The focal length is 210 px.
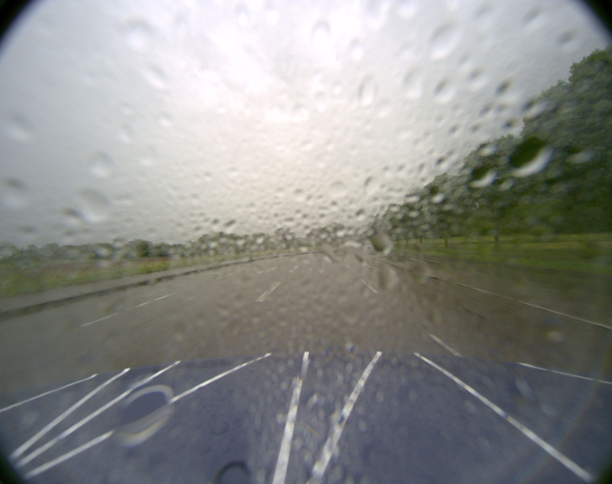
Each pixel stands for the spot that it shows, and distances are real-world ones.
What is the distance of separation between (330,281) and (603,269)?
38.8ft

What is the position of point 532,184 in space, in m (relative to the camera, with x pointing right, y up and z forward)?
(15.41, 4.07, 14.74)

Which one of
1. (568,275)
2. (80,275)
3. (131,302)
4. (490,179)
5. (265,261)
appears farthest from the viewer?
(490,179)

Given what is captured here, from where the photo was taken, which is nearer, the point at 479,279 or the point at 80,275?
the point at 479,279

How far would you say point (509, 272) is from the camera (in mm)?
13338

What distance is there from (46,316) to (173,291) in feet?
10.5

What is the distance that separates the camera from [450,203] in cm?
2938

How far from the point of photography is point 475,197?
71.7ft

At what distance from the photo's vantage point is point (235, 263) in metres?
19.7

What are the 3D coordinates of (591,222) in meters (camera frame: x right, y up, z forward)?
(71.07, 5.40, 53.74)

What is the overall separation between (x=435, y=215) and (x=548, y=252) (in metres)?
15.1

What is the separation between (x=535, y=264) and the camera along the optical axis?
11.7 meters

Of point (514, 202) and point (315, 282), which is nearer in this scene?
point (315, 282)

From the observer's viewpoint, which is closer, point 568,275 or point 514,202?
point 568,275

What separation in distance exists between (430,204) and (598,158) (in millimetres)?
20871

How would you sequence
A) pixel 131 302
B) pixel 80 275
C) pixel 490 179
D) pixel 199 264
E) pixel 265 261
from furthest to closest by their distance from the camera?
pixel 490 179, pixel 265 261, pixel 199 264, pixel 80 275, pixel 131 302

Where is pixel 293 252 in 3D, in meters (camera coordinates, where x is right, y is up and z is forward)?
(-2.16, -1.35, 34.55)

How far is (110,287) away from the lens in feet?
30.8

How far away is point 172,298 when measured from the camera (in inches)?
290

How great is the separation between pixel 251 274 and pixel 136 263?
307 inches

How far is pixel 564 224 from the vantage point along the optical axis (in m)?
59.1

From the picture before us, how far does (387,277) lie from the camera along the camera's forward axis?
10104 mm

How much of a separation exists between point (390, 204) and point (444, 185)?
2908cm
